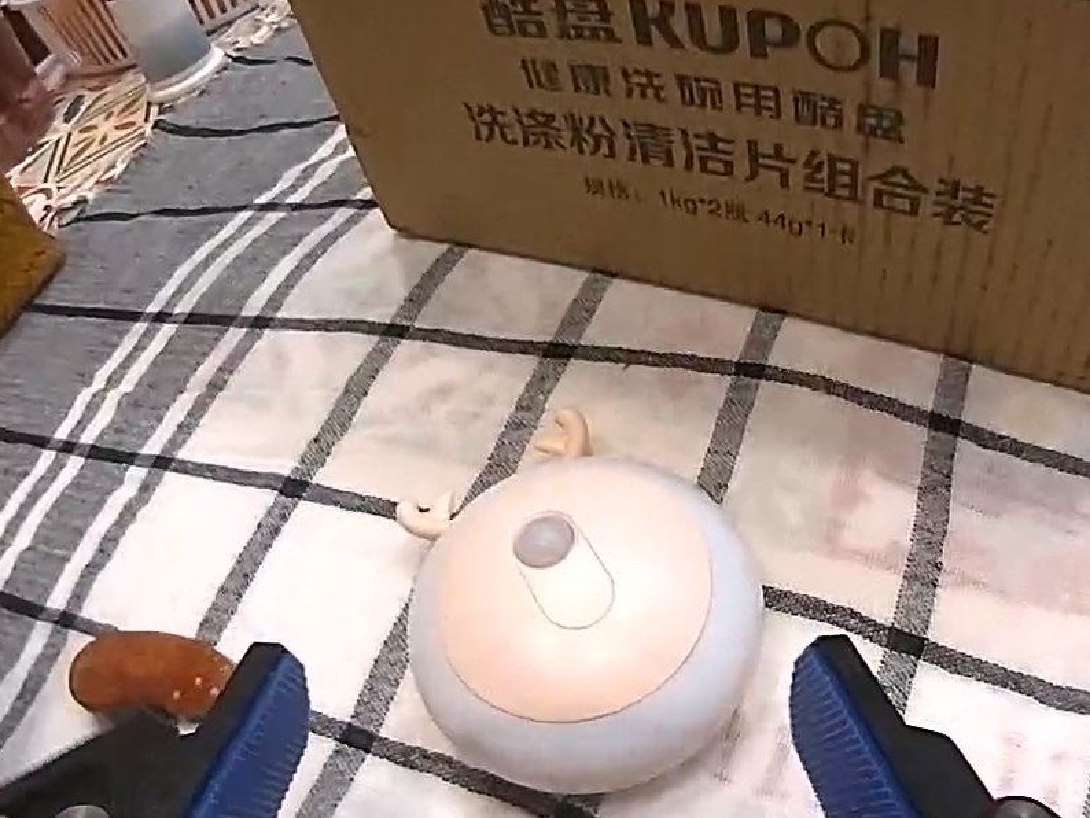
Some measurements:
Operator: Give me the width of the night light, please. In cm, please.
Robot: Something like 6.8 centimetres.
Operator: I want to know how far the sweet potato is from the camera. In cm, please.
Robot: Approximately 18.4 centimetres.
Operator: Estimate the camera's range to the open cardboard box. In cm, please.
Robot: 15.5 centimetres, roughly.
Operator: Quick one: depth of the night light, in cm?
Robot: Close to 14.4 centimetres.
